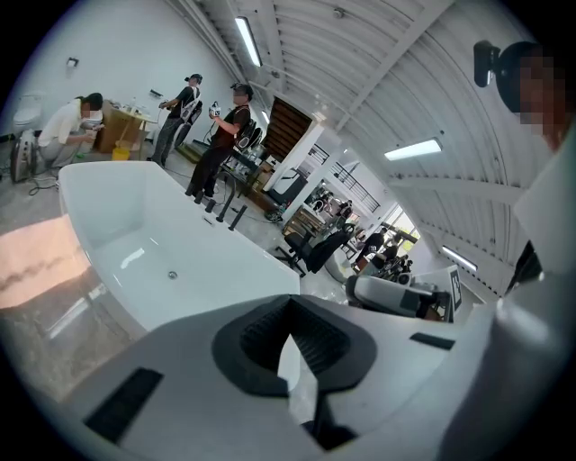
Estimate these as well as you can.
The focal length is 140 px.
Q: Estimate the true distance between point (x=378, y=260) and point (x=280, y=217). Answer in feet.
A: 7.2 feet.
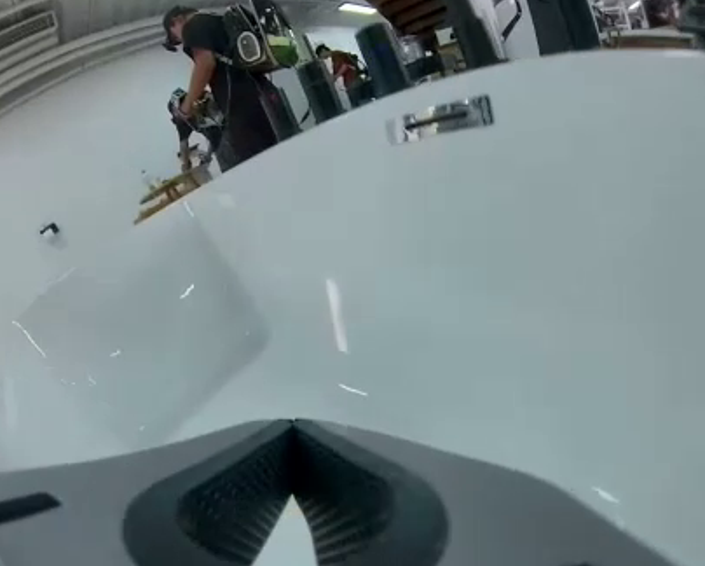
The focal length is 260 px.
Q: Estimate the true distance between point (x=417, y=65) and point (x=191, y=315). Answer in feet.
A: 7.2 feet.
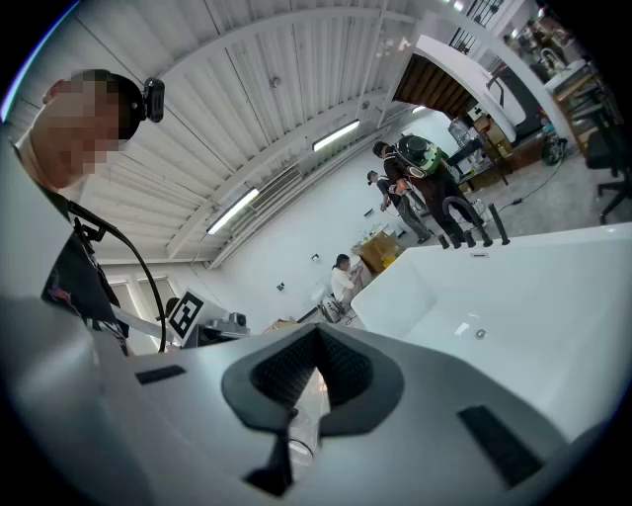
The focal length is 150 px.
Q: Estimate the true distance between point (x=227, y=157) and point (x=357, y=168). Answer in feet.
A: 9.6 feet.
